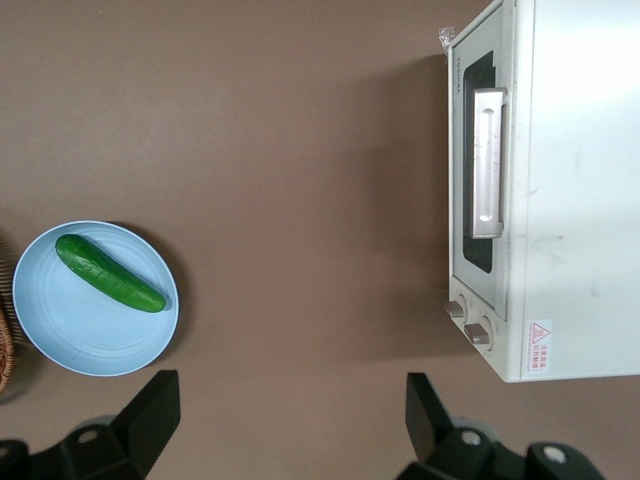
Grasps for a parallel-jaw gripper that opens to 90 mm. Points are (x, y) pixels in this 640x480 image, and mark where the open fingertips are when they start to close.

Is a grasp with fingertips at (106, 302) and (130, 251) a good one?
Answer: Yes

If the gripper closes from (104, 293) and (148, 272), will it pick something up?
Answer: Yes

